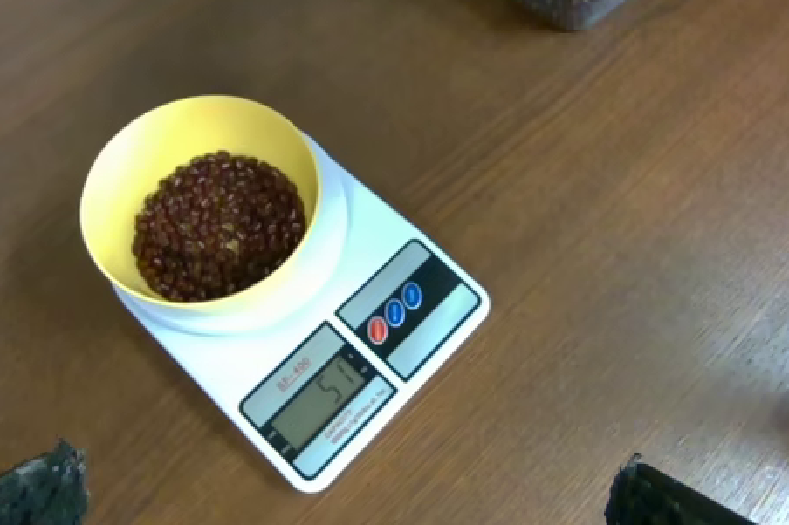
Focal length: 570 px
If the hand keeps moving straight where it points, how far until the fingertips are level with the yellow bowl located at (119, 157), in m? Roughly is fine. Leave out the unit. 0.23
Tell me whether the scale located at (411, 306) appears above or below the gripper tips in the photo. above
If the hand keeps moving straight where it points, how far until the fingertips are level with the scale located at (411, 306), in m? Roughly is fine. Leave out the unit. 0.22
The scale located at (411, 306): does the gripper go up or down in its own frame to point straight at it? down
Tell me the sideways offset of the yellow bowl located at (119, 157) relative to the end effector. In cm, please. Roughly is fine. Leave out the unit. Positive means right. -12
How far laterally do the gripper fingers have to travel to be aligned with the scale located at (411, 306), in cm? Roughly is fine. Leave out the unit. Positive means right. 3
